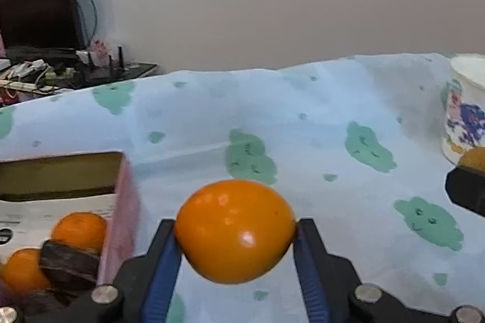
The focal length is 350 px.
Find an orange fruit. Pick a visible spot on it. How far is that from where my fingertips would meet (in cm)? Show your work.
Where the fingertips would meet: pixel (237, 231), depth ≈ 13.1 cm
Orange fruit: pixel (235, 227), depth ≈ 10.0 cm
Ahead = object depth - fingertip depth = 10.0 - 13.1 = -3.1 cm
Right of the fingertips ≈ 0.0 cm
Down from the fingertips ≈ -0.9 cm
Distance = sqrt(ahead^2 + right^2 + down^2) = sqrt((-3.1)^2 + 0.0^2 + (-0.9)^2) = 3.2 cm
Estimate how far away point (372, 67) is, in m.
0.374
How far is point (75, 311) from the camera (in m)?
0.067
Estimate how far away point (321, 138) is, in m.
0.339
